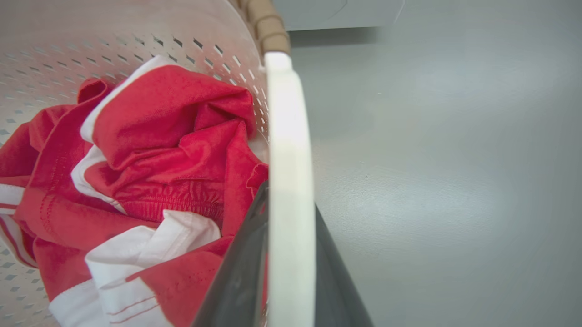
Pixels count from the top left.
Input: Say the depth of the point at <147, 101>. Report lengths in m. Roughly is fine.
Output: 0.13 m
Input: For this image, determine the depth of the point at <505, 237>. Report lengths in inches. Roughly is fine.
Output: 7 in
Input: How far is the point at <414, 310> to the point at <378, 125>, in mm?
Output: 163 mm
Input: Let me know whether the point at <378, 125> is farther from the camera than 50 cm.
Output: Nope
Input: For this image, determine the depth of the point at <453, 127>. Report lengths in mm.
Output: 197 mm
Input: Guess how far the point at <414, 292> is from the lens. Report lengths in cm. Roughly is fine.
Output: 19 cm
